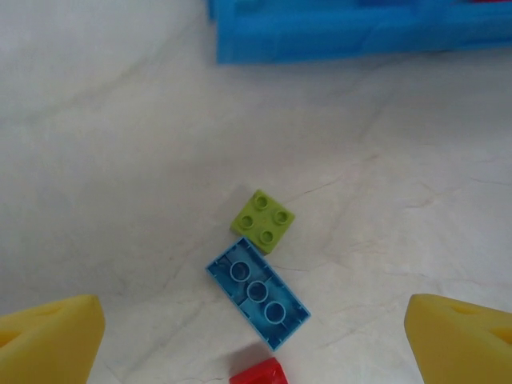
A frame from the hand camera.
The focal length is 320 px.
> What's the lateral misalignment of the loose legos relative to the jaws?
3 mm right
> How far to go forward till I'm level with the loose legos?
roughly 78 mm
